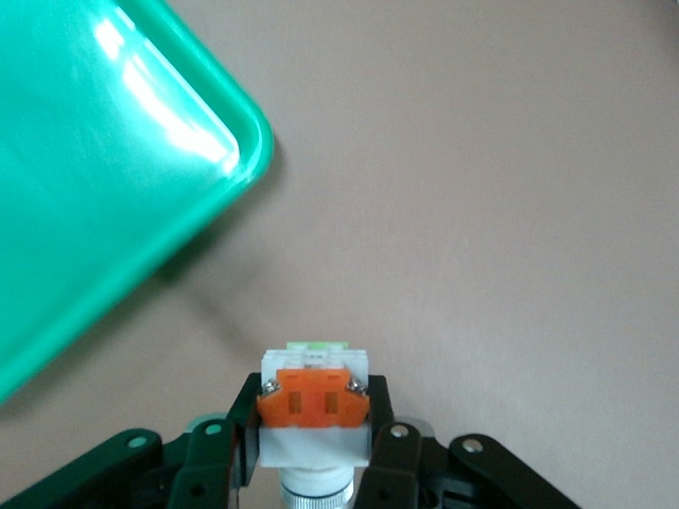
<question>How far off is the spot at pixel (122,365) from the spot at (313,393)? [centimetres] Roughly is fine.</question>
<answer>18 cm</answer>
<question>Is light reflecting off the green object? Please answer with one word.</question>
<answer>Yes</answer>
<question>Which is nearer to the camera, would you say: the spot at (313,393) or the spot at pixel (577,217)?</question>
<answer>the spot at (313,393)</answer>
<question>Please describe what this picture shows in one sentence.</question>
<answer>A black two-fingered gripper holds a white and orange component above a plain greyish-beige surface, with the corner of a glossy green tray visible at the upper left.</answer>
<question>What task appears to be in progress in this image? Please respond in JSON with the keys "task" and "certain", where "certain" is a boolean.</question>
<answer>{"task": "holding a white and orange component in the gripper near a green tray", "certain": false}</answer>
